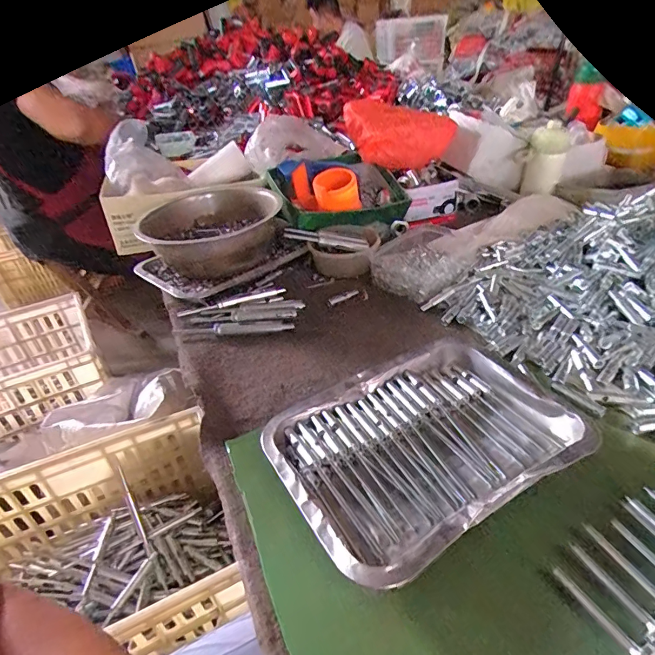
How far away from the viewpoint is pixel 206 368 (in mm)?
507

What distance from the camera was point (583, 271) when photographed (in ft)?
1.868

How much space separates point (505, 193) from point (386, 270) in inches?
15.49

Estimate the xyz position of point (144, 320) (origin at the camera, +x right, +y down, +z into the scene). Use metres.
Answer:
(-0.649, -0.024, 1.510)

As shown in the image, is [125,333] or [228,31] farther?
[228,31]

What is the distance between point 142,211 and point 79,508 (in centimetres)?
58.4

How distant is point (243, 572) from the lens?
0.318 m

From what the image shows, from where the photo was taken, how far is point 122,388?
98.6cm

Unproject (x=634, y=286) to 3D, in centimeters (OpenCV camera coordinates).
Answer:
(37.5, -5.0, 52.0)

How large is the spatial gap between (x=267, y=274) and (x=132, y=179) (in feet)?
1.023

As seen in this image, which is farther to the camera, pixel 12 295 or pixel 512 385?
pixel 12 295

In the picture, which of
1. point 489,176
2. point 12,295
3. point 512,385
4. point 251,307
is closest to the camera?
point 512,385

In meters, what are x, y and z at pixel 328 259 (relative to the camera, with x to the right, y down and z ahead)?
(0.002, -0.106, 0.668)

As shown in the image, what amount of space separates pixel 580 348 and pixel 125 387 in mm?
917

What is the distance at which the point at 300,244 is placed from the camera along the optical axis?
693mm

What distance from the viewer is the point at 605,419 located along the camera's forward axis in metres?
0.404

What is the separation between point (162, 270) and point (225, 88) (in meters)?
1.222

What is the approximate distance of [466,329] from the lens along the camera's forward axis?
539mm

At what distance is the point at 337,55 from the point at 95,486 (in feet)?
5.079

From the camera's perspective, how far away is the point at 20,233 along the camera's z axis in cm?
126.4

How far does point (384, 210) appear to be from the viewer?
0.744 metres

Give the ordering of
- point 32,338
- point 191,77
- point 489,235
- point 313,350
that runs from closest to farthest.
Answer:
point 313,350 → point 489,235 → point 32,338 → point 191,77
